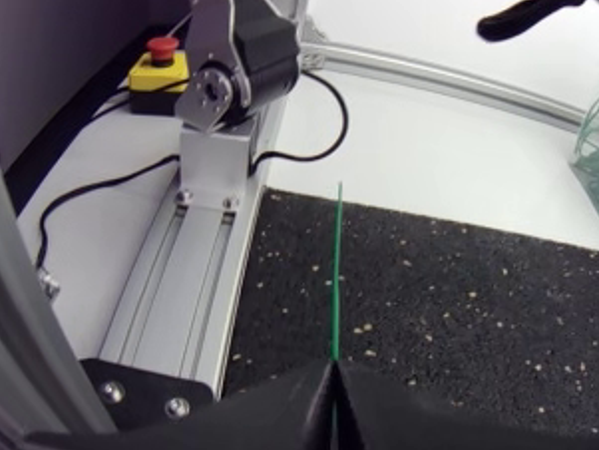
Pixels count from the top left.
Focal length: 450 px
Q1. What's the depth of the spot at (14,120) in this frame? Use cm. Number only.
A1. 150.0

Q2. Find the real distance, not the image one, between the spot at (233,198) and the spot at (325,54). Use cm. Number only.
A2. 41.3

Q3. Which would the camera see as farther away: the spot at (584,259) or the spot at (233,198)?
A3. spot at (584,259)

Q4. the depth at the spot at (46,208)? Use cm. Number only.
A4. 38.4

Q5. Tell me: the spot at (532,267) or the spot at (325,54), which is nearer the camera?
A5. spot at (532,267)

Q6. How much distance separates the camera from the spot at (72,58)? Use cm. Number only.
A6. 181.8

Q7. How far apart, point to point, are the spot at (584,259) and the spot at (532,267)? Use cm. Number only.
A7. 8.5

